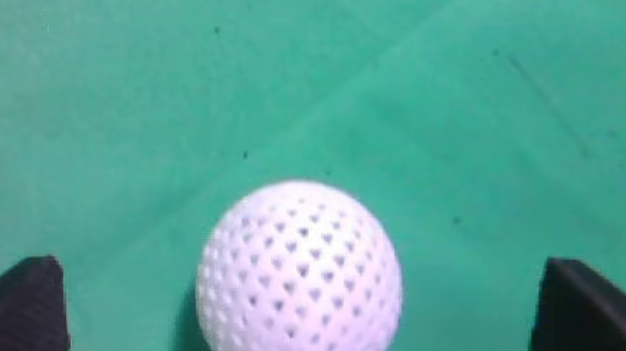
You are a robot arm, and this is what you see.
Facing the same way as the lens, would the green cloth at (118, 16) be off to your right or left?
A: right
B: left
B
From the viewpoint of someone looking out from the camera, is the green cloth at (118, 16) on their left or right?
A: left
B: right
A
